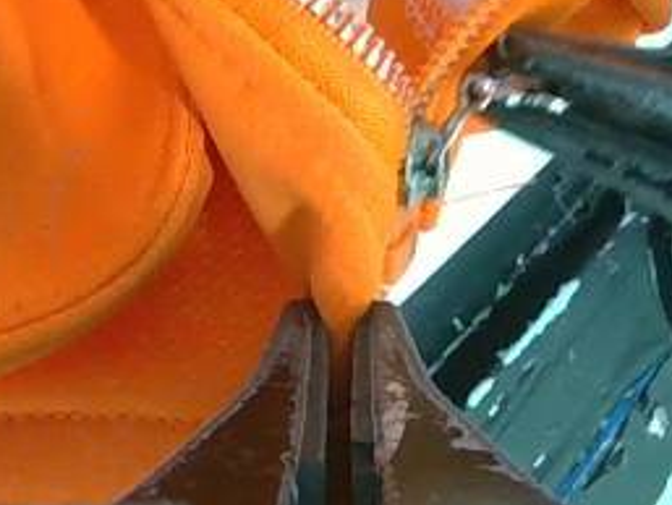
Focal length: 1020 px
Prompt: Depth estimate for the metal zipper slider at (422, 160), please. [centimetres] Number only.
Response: 13.4

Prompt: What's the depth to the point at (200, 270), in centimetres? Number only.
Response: 14.9

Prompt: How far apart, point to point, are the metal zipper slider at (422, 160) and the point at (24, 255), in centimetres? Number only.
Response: 5.5

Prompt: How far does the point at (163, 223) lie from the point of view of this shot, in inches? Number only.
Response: 5.7

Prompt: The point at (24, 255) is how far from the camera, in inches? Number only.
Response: 5.5

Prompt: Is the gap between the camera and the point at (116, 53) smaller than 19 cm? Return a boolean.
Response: true

